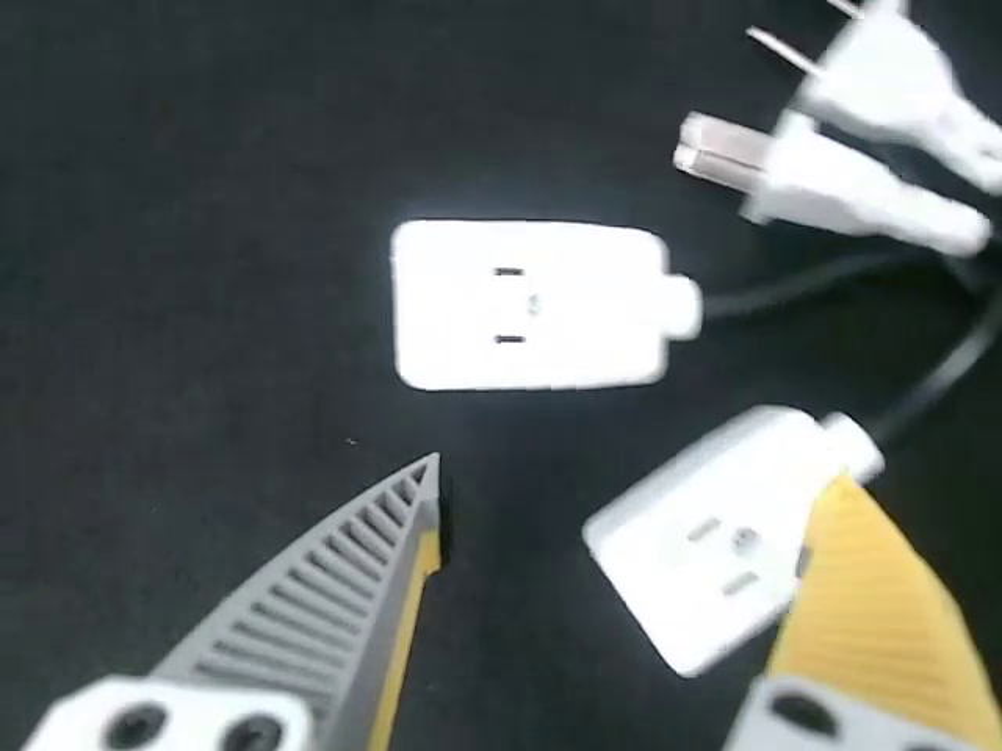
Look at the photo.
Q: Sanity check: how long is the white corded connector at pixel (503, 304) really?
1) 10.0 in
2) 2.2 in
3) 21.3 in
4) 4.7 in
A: 2
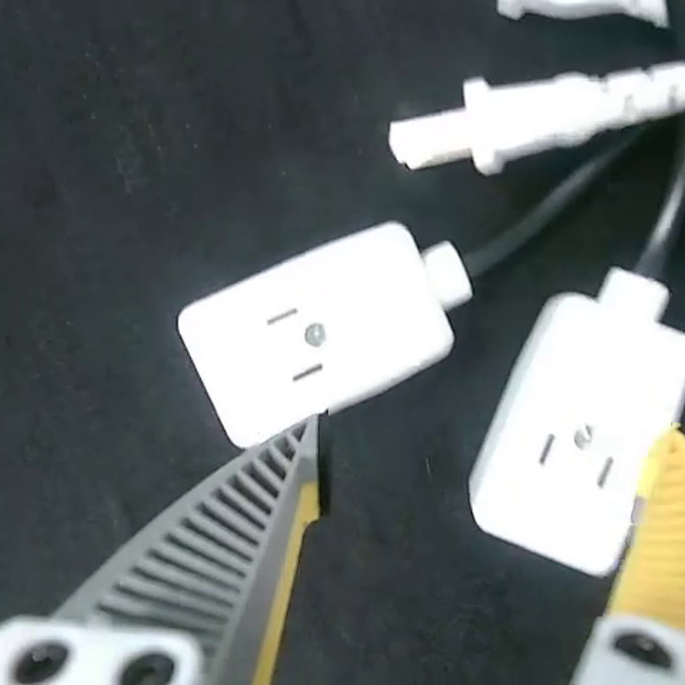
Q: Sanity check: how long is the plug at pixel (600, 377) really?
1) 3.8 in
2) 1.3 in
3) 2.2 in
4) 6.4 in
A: 3
